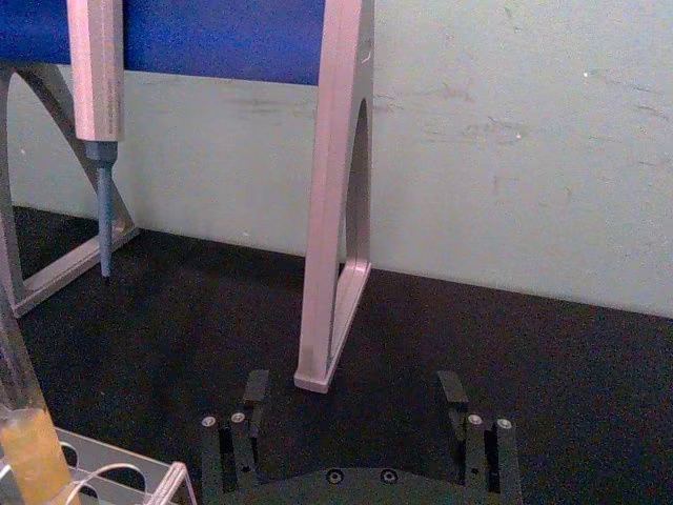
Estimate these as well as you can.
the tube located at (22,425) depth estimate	17.0 cm
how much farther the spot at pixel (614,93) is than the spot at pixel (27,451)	14.4 cm
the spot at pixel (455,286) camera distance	41.6 cm
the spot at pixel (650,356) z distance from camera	34.4 cm
